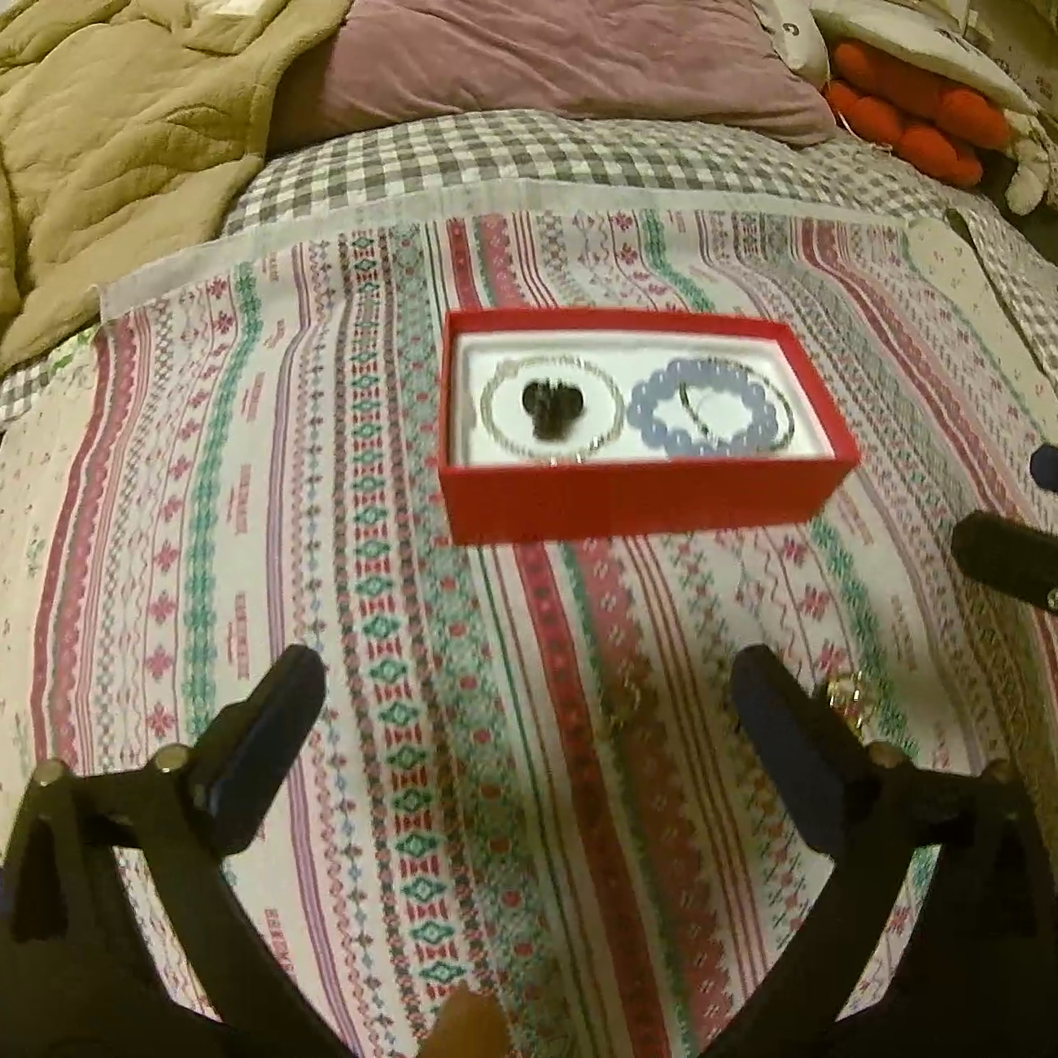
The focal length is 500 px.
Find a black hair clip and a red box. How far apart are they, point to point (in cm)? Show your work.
Black hair clip: at (556, 405), depth: about 20.1 cm
Red box: at (633, 497), depth: about 19.4 cm
Gap across the image: about 4.8 cm
Depth gap = 20.1 - 19.4 = 0.7 cm
Distance = sqrt(gap across the image^2 + depth gap^2) = sqrt(4.8^2 + 0.7^2) = 4.9 cm
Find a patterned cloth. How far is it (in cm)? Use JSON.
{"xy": [240, 494], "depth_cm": 22.5}
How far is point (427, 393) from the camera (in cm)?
26.3
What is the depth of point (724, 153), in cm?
39.6
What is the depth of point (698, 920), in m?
0.137
